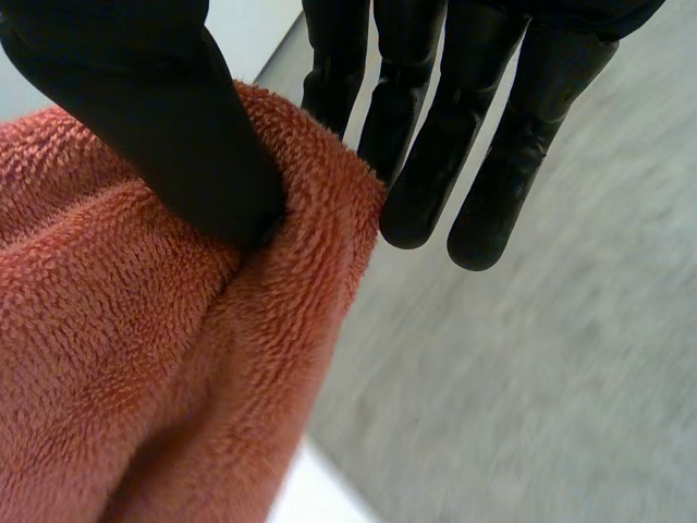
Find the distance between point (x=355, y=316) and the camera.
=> 0.702 m
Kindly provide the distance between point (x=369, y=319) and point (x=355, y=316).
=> 0.025 m
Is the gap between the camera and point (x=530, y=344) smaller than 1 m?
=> yes
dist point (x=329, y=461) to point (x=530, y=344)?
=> 0.354 m
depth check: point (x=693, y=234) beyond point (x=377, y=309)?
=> no
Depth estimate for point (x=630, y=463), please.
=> 0.510 m
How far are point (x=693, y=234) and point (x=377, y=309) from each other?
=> 0.430 m
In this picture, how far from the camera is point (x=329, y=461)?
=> 0.671 m
